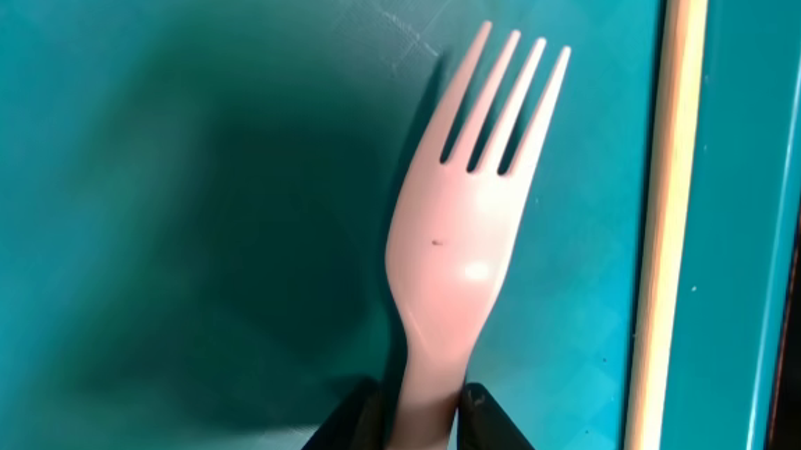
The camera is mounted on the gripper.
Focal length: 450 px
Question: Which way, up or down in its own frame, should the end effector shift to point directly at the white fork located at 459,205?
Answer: Go up.

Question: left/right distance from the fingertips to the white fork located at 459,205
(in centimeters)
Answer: Best guess: 0.8 centimeters right.

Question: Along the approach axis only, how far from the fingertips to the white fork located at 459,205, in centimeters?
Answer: Approximately 0.5 centimeters.

